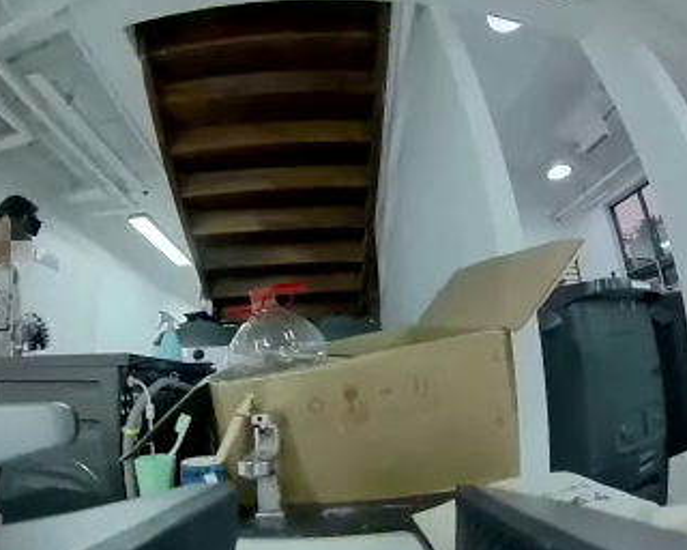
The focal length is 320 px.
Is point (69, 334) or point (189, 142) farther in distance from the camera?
point (69, 334)

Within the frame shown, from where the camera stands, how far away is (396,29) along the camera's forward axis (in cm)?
157.9

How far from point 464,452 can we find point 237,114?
1921mm

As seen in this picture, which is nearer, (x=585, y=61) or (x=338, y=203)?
(x=338, y=203)

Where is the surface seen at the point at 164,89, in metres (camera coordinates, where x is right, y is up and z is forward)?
(-0.975, 1.060, 1.580)

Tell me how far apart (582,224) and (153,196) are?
725.2cm

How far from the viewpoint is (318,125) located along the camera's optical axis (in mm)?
1815

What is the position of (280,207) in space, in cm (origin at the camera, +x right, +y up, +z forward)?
(-41.2, 44.9, 211.3)

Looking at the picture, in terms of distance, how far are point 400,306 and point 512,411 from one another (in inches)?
57.88

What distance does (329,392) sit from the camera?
515mm

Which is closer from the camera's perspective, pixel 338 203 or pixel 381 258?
pixel 338 203

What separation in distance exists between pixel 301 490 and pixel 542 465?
65.6 centimetres

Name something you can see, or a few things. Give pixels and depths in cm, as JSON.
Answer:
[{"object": "cardboard box", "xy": [396, 402], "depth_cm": 51.1}, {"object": "faucet", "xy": [260, 462], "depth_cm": 36.2}]

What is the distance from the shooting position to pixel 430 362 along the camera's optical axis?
52.4 centimetres

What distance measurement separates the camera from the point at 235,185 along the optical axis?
191.5cm

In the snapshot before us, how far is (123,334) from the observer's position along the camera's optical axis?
9.684 feet

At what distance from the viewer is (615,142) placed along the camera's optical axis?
4293 millimetres

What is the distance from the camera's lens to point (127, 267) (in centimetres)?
321.0
